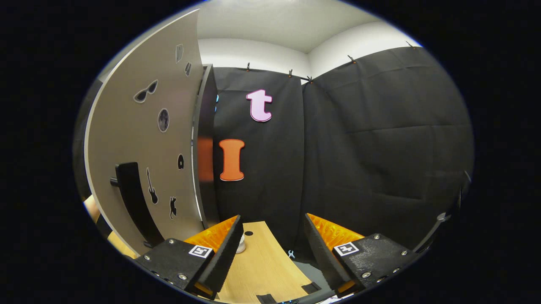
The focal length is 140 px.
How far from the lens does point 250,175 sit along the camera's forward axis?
0.773 m

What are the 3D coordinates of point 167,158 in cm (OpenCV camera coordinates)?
(-18.4, 0.6, 19.1)

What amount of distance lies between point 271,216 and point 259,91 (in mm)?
925

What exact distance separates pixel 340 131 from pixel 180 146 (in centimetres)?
71.4

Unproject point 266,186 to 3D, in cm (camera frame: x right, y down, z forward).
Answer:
(-3.1, 21.4, 80.2)

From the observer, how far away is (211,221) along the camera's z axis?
40.6cm

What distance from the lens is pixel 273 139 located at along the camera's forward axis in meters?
0.796

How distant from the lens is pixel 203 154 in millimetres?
404

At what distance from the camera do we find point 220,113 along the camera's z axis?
2.279 ft

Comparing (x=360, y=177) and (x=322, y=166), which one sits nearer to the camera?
(x=360, y=177)

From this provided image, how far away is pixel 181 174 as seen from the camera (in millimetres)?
250

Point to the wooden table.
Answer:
(257, 261)

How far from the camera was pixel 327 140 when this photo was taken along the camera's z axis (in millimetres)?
739

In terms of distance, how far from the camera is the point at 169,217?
161 mm

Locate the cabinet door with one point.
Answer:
(139, 139)

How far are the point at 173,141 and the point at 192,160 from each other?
0.119 m

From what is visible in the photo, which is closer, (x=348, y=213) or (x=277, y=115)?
(x=348, y=213)

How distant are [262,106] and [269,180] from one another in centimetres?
50.8

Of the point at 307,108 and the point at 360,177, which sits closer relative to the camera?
the point at 360,177
